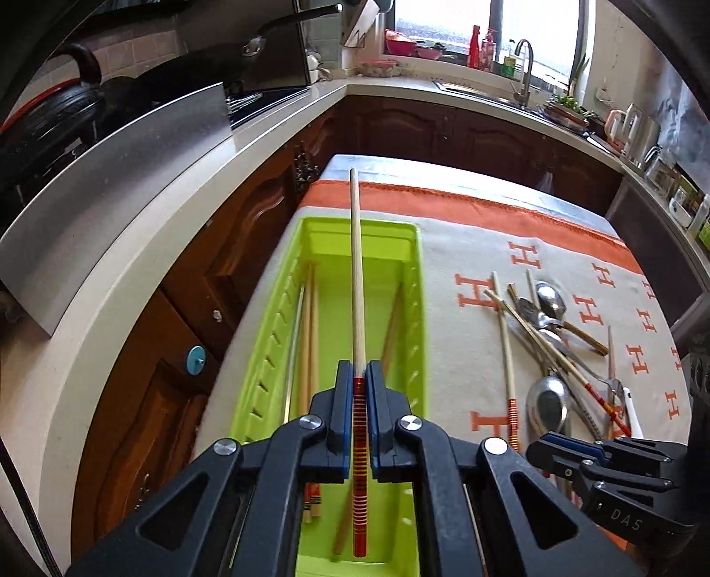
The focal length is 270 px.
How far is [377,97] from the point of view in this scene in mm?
680

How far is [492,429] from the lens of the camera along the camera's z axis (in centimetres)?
18.0

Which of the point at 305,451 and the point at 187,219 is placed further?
the point at 187,219

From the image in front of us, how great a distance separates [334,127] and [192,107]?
0.56 meters

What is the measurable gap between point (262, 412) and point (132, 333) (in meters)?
0.14

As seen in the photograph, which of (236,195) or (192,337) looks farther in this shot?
(236,195)

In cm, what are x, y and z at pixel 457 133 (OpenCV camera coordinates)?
(33.9, -54.6, 72.2)

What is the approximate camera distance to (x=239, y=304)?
384 mm

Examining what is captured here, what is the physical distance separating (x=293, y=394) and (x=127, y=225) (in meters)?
0.22

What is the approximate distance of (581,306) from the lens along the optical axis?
258 millimetres

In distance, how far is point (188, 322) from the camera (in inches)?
10.54

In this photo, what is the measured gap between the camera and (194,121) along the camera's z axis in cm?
23.3

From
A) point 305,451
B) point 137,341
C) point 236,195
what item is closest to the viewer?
point 305,451

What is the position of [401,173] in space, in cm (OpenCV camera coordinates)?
(8.3, -22.3, 43.3)

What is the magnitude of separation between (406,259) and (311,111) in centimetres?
40.1

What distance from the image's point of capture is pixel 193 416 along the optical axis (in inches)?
11.14

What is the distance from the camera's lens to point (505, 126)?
0.66m
